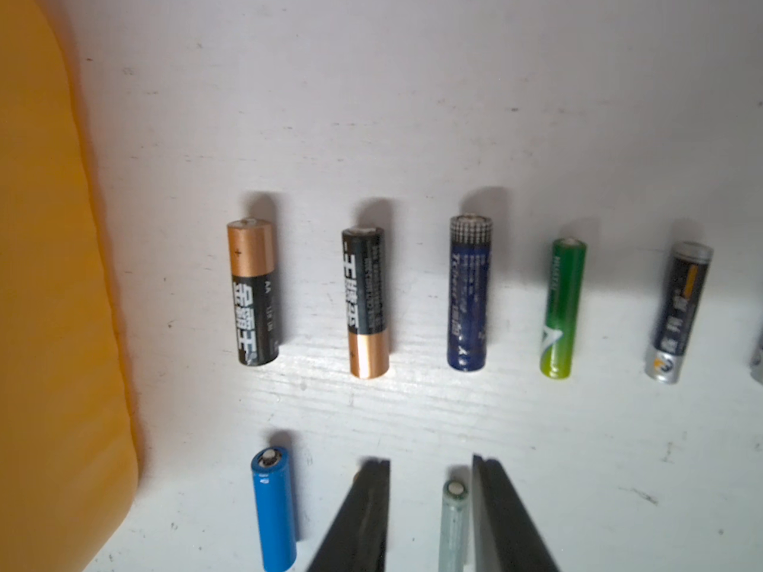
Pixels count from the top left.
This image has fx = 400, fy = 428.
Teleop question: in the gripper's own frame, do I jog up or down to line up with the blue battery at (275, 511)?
down
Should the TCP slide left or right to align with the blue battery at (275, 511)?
left
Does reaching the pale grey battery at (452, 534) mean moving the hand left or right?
right
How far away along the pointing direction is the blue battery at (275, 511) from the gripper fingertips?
0.036 m
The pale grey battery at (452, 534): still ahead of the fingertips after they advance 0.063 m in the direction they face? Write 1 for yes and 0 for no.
0
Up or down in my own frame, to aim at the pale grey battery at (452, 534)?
down
